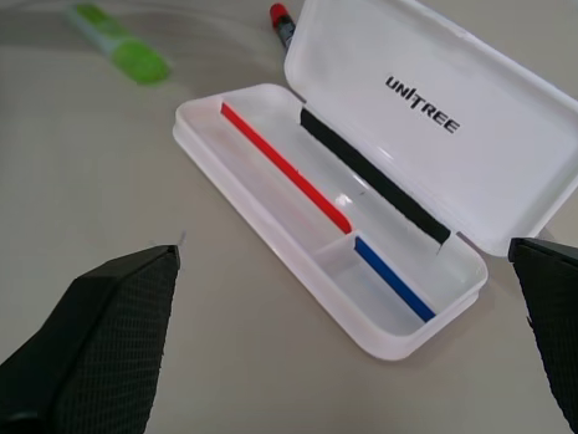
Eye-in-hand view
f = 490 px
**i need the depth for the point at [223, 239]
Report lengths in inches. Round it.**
11 in.

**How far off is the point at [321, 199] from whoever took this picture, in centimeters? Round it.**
30 cm.

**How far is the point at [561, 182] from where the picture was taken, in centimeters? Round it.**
23 cm.

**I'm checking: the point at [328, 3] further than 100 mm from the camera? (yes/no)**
Yes.

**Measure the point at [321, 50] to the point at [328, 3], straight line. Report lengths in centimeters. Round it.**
3 cm.

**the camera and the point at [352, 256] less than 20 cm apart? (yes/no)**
No.

